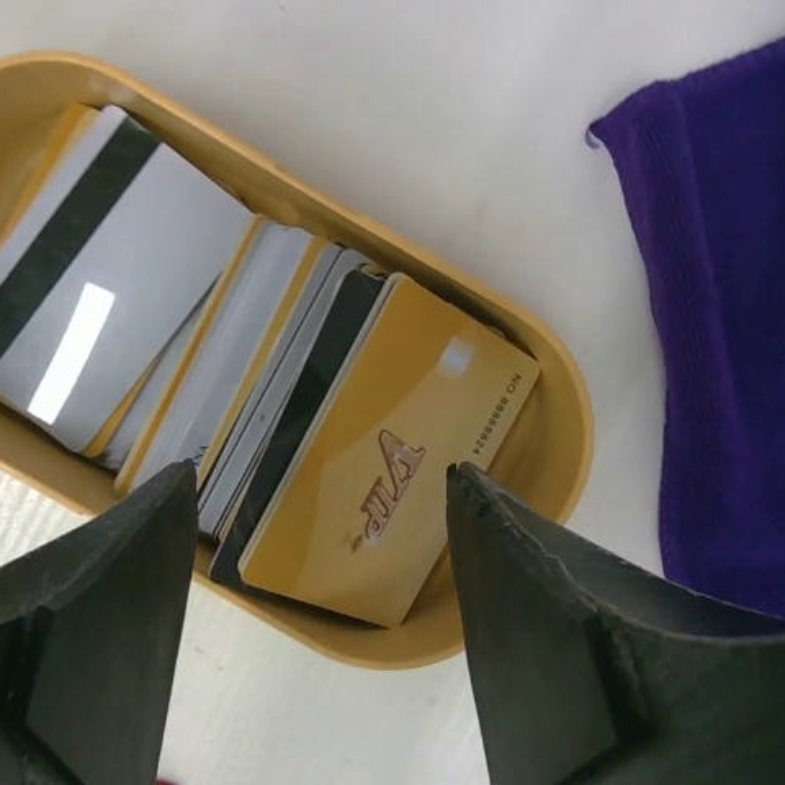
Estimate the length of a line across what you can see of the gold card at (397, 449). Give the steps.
Physical size ~ 8.6 cm
Edge pixels: (313, 605), (470, 317)
Size in pixels = sqrt((470 - 313)**2 + (605 - 317)**2) = 328 px
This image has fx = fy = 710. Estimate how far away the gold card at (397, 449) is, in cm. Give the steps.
Depth = focal length * physical size / size in pixels = 710 * 8.6 / 328 = 18.6 cm
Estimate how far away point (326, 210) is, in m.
0.18
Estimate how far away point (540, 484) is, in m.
0.20
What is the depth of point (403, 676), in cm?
22.4
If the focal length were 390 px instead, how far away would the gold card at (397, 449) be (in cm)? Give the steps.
Depth = focal length * physical size / size in pixels = 390 * 8.6 / 328 = 10.2 cm
